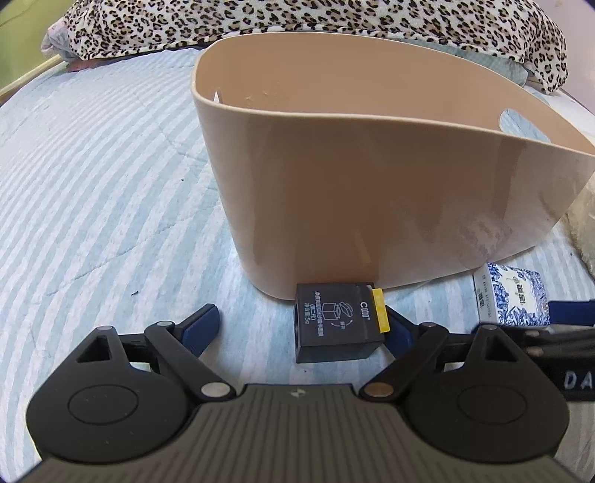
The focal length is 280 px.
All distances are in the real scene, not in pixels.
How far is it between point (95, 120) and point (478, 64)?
0.480 m

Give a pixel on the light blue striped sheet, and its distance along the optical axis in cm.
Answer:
(93, 186), 20.0 cm

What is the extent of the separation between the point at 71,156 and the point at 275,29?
47.5 cm

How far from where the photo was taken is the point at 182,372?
0.065 m

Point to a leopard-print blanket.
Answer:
[298,25]

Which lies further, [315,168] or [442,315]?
[442,315]

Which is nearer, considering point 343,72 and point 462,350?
point 462,350

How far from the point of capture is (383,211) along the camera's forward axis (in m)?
0.095

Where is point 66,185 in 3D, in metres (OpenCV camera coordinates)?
(-0.230, -0.056, 0.199)

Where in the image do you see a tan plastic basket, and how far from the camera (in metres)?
(372, 193), 0.087 metres

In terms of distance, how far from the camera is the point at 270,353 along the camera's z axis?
13.4 centimetres

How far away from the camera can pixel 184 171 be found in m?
0.218

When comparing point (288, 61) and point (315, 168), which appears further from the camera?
point (288, 61)

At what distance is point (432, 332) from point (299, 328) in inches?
2.13

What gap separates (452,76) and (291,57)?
7.01 inches

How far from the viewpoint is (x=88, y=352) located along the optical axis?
0.069 meters

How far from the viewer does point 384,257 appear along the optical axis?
0.118 metres

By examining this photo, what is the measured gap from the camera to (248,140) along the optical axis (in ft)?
0.232

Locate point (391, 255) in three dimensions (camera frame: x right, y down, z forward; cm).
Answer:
(4.1, 0.6, 11.9)

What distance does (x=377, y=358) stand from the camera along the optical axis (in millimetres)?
135
